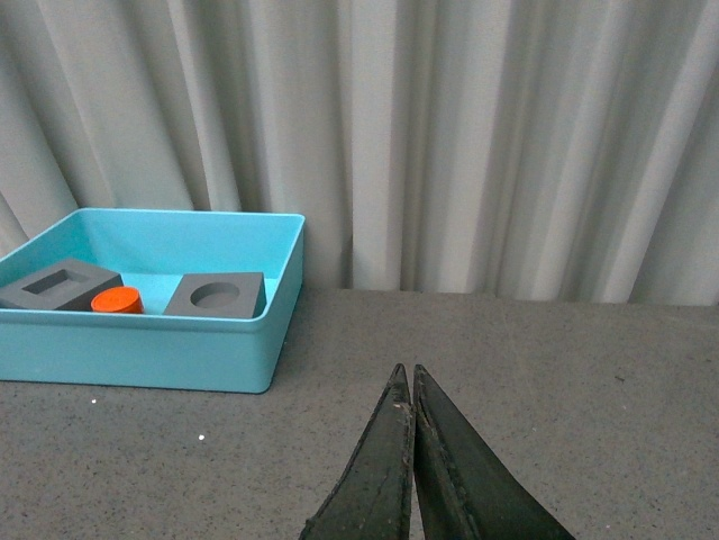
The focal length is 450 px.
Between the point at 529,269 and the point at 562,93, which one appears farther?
the point at 529,269

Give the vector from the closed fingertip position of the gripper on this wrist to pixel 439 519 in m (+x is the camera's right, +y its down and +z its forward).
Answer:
(0.005, 0.017, -0.028)

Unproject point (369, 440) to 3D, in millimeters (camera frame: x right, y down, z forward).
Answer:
(1, 27, 74)

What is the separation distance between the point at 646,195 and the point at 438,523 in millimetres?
596

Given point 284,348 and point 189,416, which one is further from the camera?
point 284,348

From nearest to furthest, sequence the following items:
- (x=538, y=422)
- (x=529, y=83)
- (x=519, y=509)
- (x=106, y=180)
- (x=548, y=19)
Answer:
(x=519, y=509)
(x=538, y=422)
(x=548, y=19)
(x=529, y=83)
(x=106, y=180)

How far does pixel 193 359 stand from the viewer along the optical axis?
43.2cm

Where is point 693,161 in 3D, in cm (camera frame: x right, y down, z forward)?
(41.0, -14.0, 54.5)

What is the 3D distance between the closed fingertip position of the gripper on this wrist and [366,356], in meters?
0.417

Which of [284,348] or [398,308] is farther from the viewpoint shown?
[398,308]

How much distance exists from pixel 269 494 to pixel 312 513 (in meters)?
0.041

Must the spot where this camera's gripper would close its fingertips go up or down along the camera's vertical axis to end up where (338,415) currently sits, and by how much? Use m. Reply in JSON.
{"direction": "down", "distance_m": 0.114}

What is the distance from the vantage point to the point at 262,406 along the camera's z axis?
44.4 cm

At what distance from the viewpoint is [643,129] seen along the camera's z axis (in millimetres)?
527

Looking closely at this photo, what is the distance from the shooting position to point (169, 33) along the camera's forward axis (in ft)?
1.679

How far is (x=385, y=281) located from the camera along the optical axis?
63.3cm

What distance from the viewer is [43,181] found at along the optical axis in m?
0.576

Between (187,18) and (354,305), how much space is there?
1.260 feet

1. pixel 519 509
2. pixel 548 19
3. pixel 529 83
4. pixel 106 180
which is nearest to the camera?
pixel 519 509

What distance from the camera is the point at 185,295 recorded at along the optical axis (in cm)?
46.8

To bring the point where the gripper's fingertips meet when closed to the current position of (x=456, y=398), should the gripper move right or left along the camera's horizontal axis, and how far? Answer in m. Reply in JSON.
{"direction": "right", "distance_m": 0.090}

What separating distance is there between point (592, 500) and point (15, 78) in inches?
29.47

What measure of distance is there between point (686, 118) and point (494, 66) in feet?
0.731

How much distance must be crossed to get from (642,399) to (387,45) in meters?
0.454

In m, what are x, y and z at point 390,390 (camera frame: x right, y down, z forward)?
(0.006, 0.022, 0.087)

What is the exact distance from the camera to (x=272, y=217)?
602mm

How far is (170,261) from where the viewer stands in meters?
0.645
